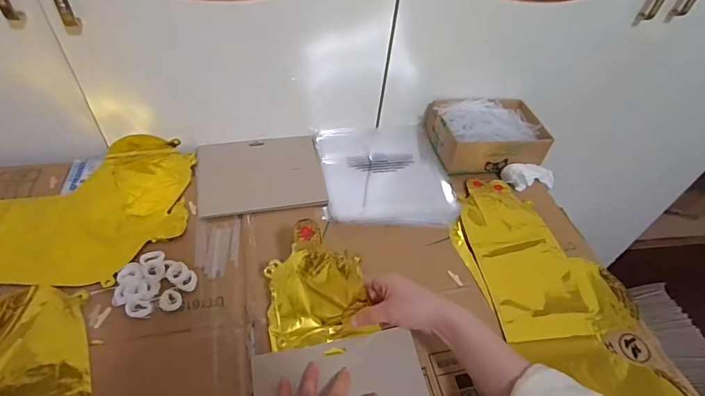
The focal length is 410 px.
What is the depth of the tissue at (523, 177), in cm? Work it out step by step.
Edge pixels: (500, 177), (553, 177)
Actual size ~ 9.4 cm
Size in pixels = 553 - 500 = 53 px
Depth = focal length * actual size / size in pixels = 410 * 9.4 / 53 = 72.7 cm
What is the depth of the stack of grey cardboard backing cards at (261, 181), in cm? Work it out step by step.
Edge pixels: (196, 182), (321, 168)
Actual size ~ 20.6 cm
Size in pixels = sqrt((321 - 196)**2 + (182 - 168)**2) = 126 px
Depth = focal length * actual size / size in pixels = 410 * 20.6 / 126 = 67.0 cm
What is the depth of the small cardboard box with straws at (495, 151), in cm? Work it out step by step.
Edge pixels: (427, 137), (552, 135)
Actual size ~ 22.1 cm
Size in pixels = sqrt((552 - 427)**2 + (137 - 135)**2) = 125 px
Depth = focal length * actual size / size in pixels = 410 * 22.1 / 125 = 72.5 cm
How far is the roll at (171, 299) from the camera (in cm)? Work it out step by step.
Edge pixels: (158, 300), (182, 300)
Actual size ~ 3.0 cm
Size in pixels = 182 - 158 = 24 px
Depth = focal length * actual size / size in pixels = 410 * 3.0 / 24 = 51.2 cm
